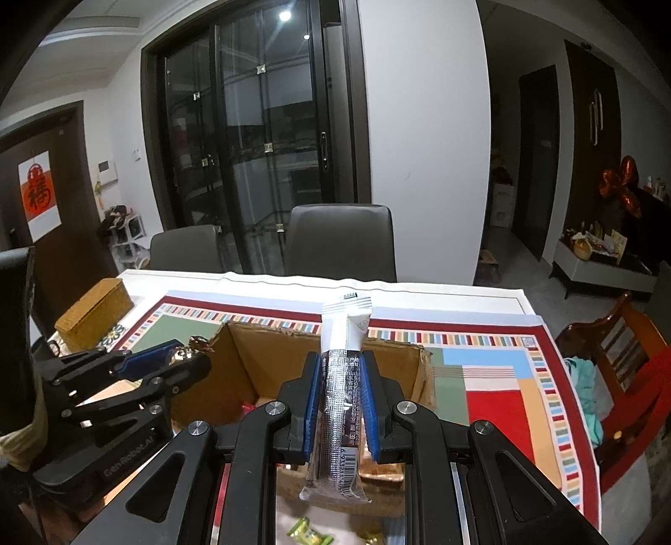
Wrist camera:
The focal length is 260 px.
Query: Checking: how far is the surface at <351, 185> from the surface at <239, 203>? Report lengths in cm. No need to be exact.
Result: 76
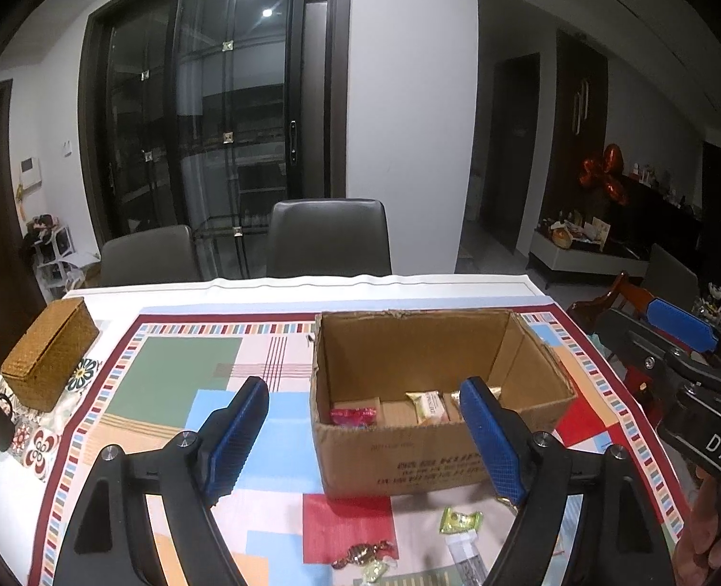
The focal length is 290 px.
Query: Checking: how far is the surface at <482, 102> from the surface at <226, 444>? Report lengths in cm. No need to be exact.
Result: 387
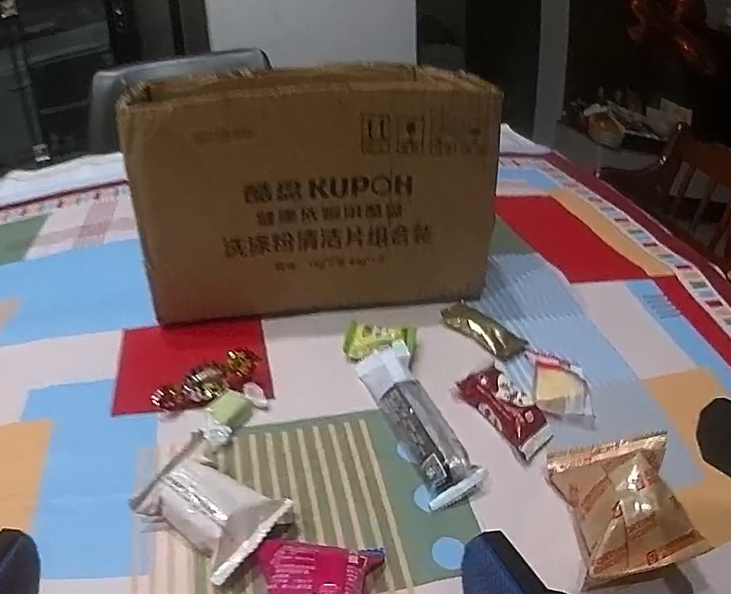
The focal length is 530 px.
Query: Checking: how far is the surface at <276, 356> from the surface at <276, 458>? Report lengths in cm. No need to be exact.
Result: 8
